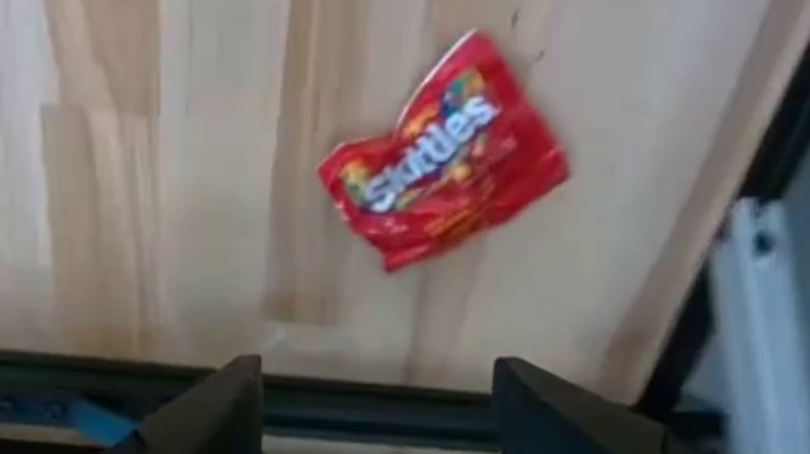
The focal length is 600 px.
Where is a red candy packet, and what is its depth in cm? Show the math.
Position in the image: (434, 180)
Edge pixels: (347, 221), (525, 100)
Size in the image = sqrt((525 - 347)**2 + (221 - 100)**2) = 215 px
Real size ~ 8.0 cm
Distance from the camera = focal length * real size / size in the image = 600 * 8.0 / 215 = 22.3 cm
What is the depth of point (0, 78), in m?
0.21
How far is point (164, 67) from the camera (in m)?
0.21
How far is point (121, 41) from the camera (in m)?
0.21
